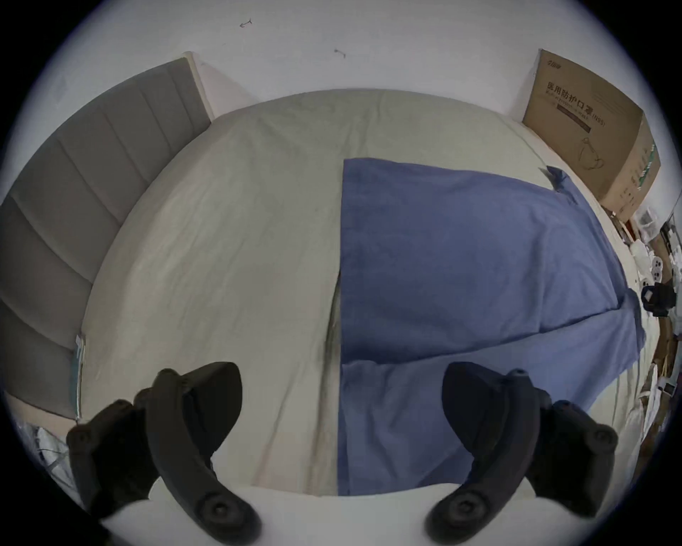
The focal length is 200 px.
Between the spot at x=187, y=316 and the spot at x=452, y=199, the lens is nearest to the spot at x=187, y=316.
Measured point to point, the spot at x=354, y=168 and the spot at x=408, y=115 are 31 cm apart.
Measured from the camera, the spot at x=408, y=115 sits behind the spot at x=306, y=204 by 16 cm.
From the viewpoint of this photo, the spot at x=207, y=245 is 21 cm away.
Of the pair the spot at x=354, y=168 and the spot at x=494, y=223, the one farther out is the spot at x=354, y=168.
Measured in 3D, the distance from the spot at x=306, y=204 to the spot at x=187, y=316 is 18 cm.
